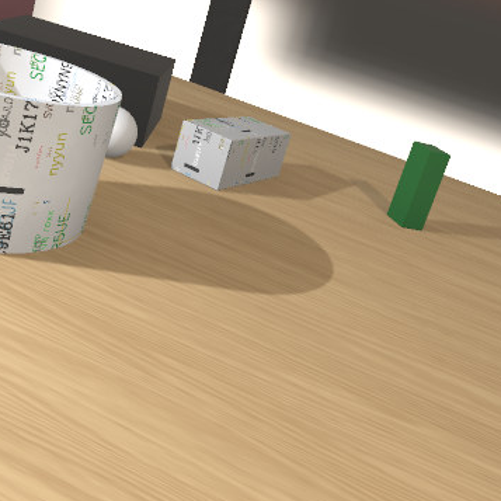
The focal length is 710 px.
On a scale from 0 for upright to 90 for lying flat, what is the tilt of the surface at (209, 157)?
about 0 deg
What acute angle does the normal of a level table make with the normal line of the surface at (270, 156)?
about 90 deg
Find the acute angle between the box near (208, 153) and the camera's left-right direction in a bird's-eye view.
about 59 deg
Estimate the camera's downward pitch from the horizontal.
about 21 deg
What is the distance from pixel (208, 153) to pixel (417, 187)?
about 0.194 m
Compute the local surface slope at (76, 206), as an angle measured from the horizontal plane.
about 87 deg
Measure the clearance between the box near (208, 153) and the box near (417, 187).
about 0.111 m
